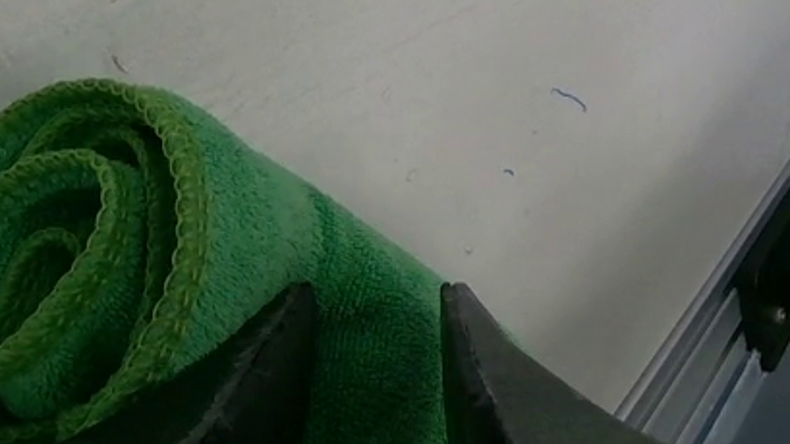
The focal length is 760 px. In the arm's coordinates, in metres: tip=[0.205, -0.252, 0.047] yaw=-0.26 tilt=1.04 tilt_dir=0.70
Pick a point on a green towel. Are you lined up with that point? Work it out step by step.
Green towel: at (103, 232)
Spot straight below the gripper: (376, 294)
Gap right in the picture ~ -0.052 m
Gap up in the picture ~ 0.017 m
Picture right, in the arm's axes = (cos(yaw), sin(yaw)) = (cos(-0.26), sin(-0.26)) = (0.966, -0.257)
Picture up, in the arm's axes = (-sin(yaw), cos(yaw)) = (0.257, 0.966)
Move = gap right * picture right + gap up * picture up = -0.052 * (0.966, -0.257) + 0.017 * (0.257, 0.966) = (-0.046, 0.030) m
Target = tip + move = (0.205, -0.252) + (-0.046, 0.030) = (0.159, -0.222) m
Length of the move = sqrt((-0.046)**2 + 0.030**2) = 0.055 m
Lined up (within 0.02 m)? 0.055 >= 0.02, so no
